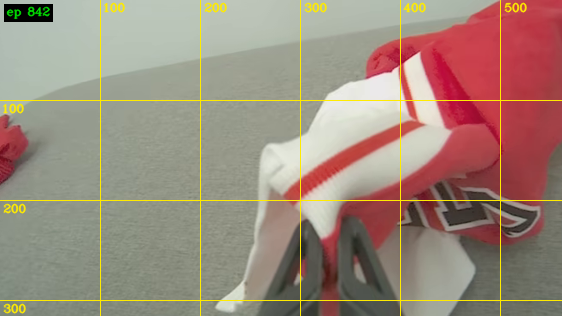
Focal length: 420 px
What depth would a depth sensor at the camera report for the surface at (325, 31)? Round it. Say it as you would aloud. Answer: sixty centimetres
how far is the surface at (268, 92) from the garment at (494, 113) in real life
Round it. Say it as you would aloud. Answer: twenty-five centimetres
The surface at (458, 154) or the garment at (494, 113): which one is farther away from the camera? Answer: the garment at (494, 113)
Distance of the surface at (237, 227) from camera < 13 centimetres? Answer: nope
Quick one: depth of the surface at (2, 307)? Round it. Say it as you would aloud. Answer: thirty-one centimetres
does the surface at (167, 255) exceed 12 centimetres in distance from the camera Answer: yep
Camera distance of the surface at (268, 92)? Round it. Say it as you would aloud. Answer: thirty-eight centimetres
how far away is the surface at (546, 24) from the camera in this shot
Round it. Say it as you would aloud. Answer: seventeen centimetres
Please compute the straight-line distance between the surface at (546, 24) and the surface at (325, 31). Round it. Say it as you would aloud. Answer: forty-five centimetres
